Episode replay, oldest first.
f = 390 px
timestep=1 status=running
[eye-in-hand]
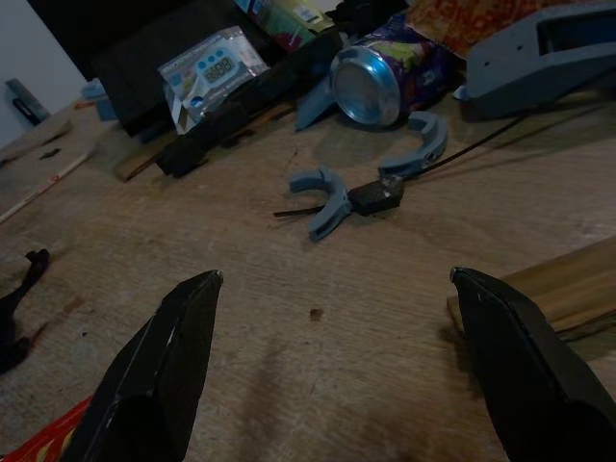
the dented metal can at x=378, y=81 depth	25.2 cm
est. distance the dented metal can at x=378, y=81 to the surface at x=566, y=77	10.4 cm
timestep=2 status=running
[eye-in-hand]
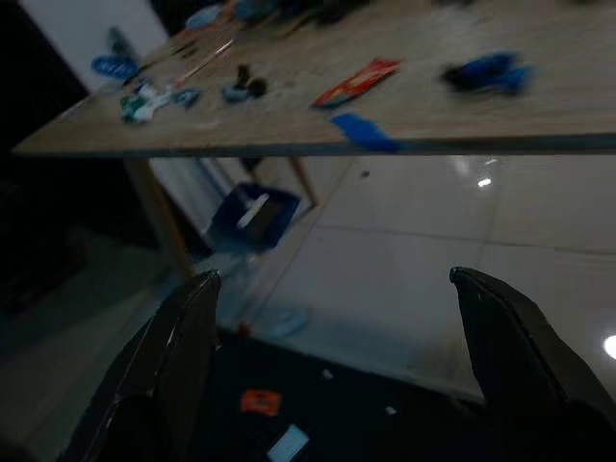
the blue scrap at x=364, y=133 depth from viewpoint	28.2 cm
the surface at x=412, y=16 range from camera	44.3 cm
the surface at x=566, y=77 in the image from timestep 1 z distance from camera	21.0 cm
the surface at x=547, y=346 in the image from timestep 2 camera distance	7.1 cm
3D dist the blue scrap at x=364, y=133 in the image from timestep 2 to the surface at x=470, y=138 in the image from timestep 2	7.5 cm
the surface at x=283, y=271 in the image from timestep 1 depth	20.7 cm
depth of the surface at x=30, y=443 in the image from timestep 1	17.4 cm
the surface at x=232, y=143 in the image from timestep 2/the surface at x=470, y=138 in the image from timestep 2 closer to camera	the surface at x=470, y=138 in the image from timestep 2
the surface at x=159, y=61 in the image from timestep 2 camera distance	78.2 cm
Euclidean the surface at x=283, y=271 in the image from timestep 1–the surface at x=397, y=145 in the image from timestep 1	12.0 cm
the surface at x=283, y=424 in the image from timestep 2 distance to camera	85.7 cm
